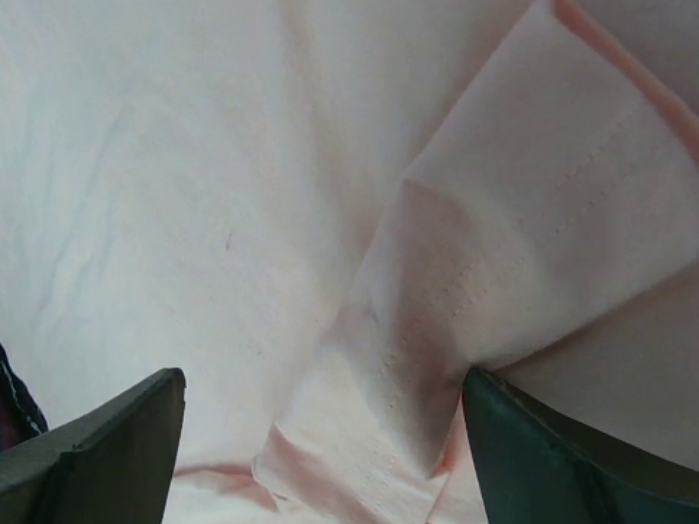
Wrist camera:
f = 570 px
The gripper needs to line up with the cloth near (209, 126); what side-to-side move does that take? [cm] 3.9 centimeters left
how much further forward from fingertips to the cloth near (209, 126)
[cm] 9.4 centimeters
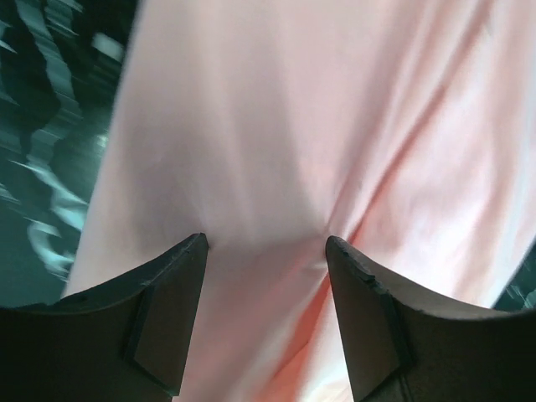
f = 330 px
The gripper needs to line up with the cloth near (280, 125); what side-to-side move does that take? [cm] 0.6 centimeters right
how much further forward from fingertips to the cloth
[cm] 3.3 centimeters
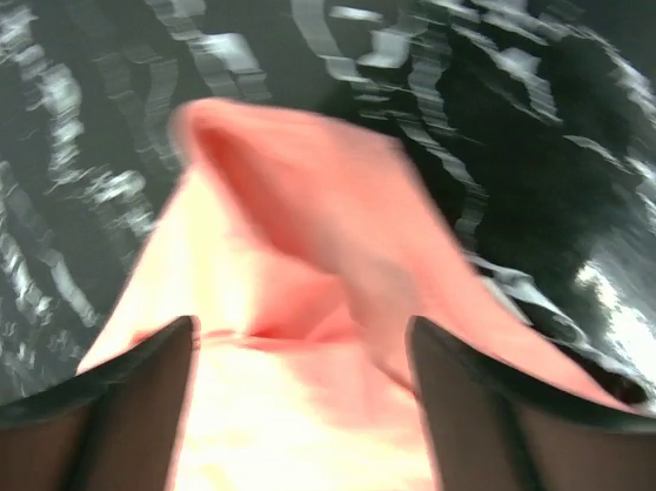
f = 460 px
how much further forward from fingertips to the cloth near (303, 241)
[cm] 6.8 centimeters
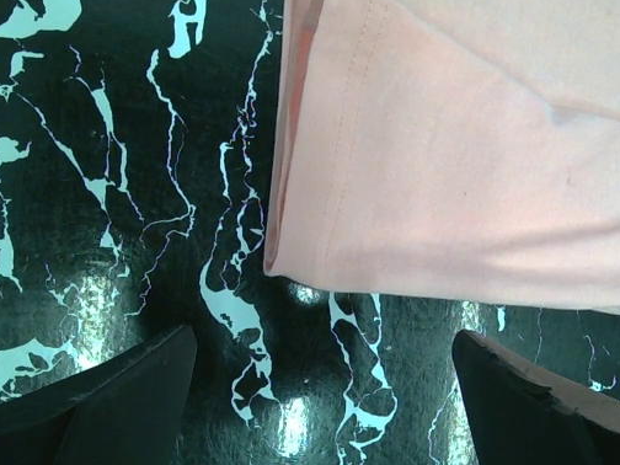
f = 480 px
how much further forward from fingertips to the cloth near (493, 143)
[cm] 11.4 centimeters
